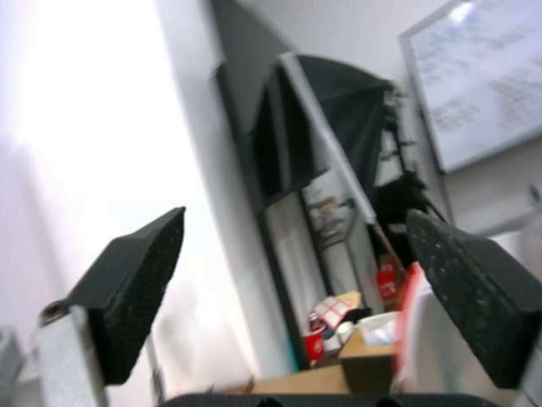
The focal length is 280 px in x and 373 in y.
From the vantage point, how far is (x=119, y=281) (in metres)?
0.075

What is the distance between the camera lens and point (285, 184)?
0.977 m

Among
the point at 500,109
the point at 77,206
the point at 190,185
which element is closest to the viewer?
the point at 190,185

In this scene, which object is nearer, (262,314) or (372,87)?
(262,314)

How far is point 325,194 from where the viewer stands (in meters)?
2.619

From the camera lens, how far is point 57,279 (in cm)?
115.3

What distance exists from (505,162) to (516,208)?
0.292 metres

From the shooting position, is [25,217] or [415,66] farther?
[415,66]

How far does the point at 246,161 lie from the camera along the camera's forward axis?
81.4 cm

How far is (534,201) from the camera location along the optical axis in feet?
6.804

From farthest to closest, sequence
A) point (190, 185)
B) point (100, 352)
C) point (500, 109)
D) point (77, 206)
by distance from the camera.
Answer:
point (500, 109) → point (77, 206) → point (190, 185) → point (100, 352)

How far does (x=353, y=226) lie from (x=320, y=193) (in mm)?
618

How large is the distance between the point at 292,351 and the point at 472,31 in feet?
6.976

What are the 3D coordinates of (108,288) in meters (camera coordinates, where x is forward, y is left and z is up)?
(0.073, 0.043, -0.017)

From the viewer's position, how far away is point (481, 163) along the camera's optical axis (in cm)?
215.4

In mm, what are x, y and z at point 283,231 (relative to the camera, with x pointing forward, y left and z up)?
(1169, -51, -89)

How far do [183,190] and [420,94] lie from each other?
1.997m

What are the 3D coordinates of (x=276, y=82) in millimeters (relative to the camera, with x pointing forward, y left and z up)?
(1048, -22, 343)

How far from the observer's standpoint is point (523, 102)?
190.8 centimetres

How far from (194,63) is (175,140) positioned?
0.817ft

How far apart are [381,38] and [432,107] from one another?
25.11 inches

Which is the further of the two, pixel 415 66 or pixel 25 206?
pixel 415 66

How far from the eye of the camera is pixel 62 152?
1.059m
